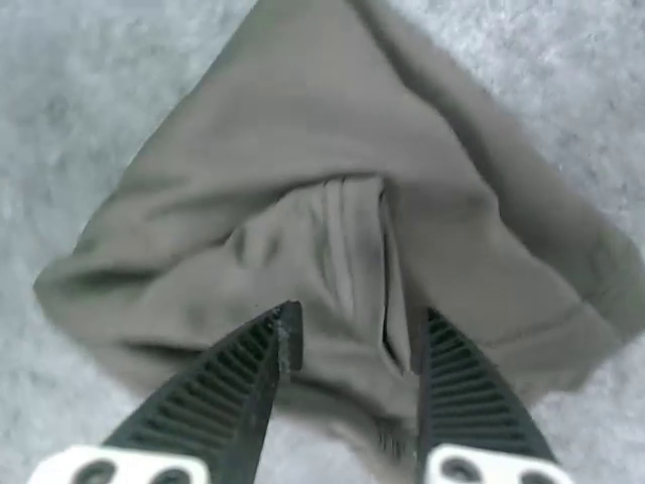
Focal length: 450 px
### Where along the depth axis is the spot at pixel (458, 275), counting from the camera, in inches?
Roughly 5.9 in.

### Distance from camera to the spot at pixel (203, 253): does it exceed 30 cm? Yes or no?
No.

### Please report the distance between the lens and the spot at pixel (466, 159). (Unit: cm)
Roughly 14.2 cm.

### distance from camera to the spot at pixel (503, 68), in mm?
Roughly 163 mm.

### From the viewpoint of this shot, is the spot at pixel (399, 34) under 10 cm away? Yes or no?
No.

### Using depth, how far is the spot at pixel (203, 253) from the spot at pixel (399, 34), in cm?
Roughly 9.8 cm.

